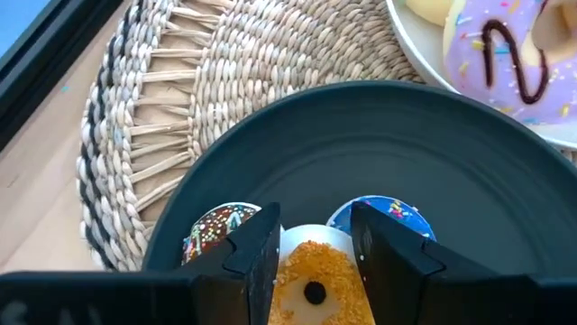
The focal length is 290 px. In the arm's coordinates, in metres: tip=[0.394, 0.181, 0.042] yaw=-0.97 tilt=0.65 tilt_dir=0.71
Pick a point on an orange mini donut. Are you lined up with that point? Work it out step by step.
Orange mini donut: pixel (310, 269)
Where the gripper would land if lowered straight down: (318, 222)
Offset right in the picture ≈ -0.003 m
Offset up in the picture ≈ -0.019 m
Picture right, in the arm's axes = (cos(yaw), sin(yaw)) = (cos(-0.97), sin(-0.97)) = (0.565, -0.825)
Picture up, in the arm's axes = (-sin(yaw), cos(yaw)) = (0.825, 0.565)
Move = offset right × picture right + offset up × picture up = -0.003 × (0.565, -0.825) + (-0.019) × (0.825, 0.565) = (-0.017, -0.008) m
Target = tip + move = (0.394, 0.181) + (-0.017, -0.008) = (0.377, 0.173) m
Distance to move = √((-0.017)² + (-0.008)²) = 0.019 m
Lined up (within 0.02 m)? 0.019 < 0.02, so yes
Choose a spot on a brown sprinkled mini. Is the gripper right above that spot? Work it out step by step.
Brown sprinkled mini: pixel (215, 231)
Where the gripper would land if lowered straight down: (318, 222)
Offset right in the picture ≈ -0.045 m
Offset up in the picture ≈ -0.003 m
Picture right, in the arm's axes = (cos(yaw), sin(yaw)) = (cos(-0.97), sin(-0.97)) = (0.565, -0.825)
Picture up, in the arm's axes = (-sin(yaw), cos(yaw)) = (0.825, 0.565)
Move = offset right × picture right + offset up × picture up = -0.045 × (0.565, -0.825) + (-0.003) × (0.825, 0.565) = (-0.028, 0.035) m
Target = tip + move = (0.394, 0.181) + (-0.028, 0.035) = (0.366, 0.216) m
Distance to move = √((-0.028)² + 0.035²) = 0.045 m
Lined up (within 0.02 m)? 0.045 ≥ 0.02, so no
